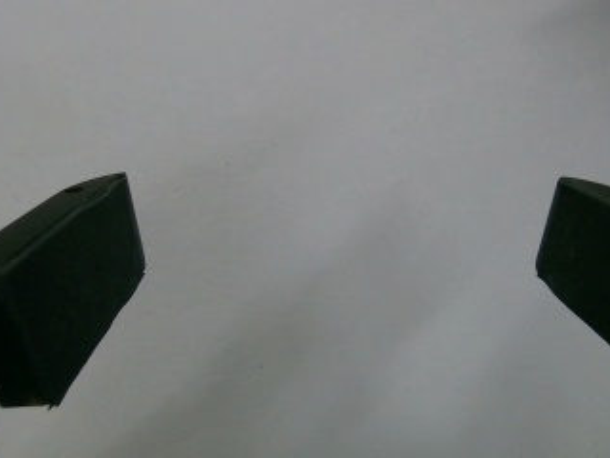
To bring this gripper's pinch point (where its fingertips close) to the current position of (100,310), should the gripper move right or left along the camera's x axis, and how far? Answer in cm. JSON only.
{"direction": "left", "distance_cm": 4.6}

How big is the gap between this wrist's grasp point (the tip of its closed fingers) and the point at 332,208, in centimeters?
7.0

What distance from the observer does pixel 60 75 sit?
0.207m

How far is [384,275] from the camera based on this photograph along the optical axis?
6.45 inches

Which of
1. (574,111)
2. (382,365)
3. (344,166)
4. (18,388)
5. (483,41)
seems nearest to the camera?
(18,388)

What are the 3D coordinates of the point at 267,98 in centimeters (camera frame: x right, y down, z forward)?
(-1.8, -6.4, 20.5)

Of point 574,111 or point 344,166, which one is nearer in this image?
point 344,166

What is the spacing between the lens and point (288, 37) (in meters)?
0.225

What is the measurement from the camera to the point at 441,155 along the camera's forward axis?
7.55 inches

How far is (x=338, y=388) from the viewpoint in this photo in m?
0.144

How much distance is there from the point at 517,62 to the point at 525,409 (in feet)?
0.588

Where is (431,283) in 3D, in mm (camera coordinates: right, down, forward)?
(50, 22, 163)

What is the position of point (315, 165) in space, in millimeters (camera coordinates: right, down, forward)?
(5, -29, 187)

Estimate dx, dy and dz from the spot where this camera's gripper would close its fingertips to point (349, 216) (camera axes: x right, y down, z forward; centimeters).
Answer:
(1.1, -0.1, 6.8)

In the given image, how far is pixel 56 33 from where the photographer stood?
0.723ft

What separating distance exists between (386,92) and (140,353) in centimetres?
16.3

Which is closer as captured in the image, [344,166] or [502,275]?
[502,275]

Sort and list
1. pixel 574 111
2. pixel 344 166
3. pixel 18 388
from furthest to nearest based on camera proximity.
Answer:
pixel 574 111
pixel 344 166
pixel 18 388

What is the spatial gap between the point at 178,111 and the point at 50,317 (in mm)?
151

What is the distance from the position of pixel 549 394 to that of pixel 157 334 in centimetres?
14.3

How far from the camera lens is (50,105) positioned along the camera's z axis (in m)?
0.198

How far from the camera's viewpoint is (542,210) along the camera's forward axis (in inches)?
7.09

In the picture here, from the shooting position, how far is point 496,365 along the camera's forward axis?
0.149m

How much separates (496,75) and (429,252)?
0.380 ft

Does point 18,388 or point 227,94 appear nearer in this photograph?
point 18,388

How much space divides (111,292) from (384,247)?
11.2 centimetres

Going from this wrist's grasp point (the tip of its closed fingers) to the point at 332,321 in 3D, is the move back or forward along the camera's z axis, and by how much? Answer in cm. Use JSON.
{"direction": "forward", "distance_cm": 4.7}
